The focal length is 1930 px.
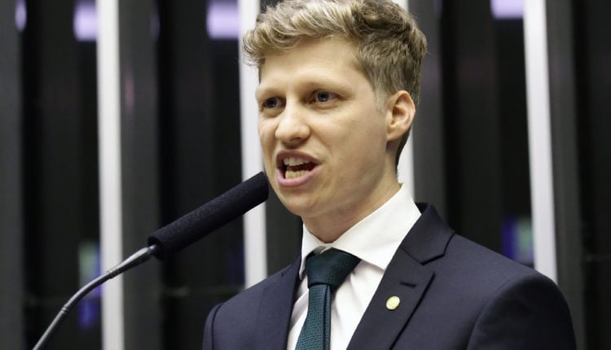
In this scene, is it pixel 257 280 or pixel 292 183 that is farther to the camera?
pixel 257 280

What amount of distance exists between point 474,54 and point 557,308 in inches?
176

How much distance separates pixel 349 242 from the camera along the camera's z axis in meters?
3.20

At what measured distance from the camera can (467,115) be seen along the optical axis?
23.9 ft

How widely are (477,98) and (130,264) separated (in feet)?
14.8

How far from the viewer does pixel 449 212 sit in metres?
7.33

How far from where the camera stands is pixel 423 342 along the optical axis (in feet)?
9.37

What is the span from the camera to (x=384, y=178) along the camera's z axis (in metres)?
3.23

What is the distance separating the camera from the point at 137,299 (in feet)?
24.5

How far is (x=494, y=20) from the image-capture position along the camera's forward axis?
725 centimetres

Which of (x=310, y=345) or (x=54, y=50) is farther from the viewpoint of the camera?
(x=54, y=50)

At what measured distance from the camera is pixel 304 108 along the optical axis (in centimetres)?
312

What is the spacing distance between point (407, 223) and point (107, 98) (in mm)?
4426

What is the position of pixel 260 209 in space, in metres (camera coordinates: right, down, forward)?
(-0.17, 0.13, 7.45)

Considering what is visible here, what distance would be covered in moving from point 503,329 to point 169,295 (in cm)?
500

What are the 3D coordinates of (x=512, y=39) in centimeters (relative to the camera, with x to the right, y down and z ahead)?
(77, -50, 717)

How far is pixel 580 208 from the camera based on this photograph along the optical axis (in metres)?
6.91

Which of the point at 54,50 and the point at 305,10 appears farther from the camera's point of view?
the point at 54,50

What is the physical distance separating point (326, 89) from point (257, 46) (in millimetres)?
222

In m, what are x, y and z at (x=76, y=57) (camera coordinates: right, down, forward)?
(-0.92, -0.47, 7.75)

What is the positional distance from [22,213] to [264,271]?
98 centimetres
